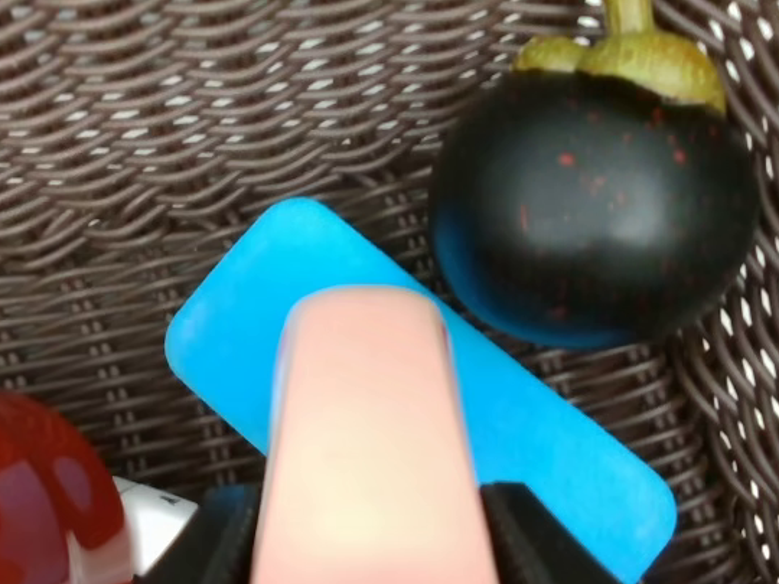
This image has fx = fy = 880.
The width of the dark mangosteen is 63 millimetres.
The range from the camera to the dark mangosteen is 154 millimetres.
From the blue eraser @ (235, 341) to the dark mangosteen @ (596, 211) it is 83 millimetres.
